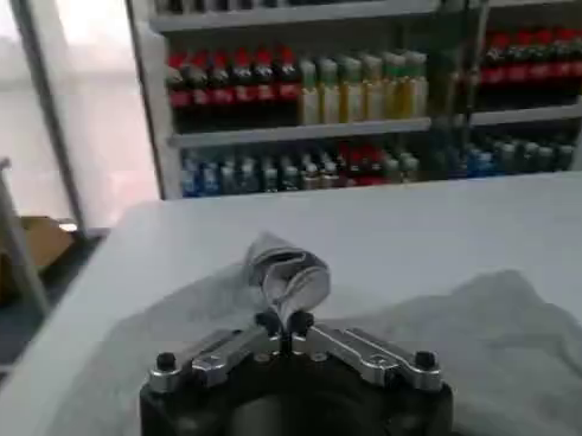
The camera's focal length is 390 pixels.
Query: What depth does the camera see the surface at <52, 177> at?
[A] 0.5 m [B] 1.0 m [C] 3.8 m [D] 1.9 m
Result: D
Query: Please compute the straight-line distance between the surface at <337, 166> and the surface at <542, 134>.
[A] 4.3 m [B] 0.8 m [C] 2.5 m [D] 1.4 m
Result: B
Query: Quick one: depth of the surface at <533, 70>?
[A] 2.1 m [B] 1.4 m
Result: B
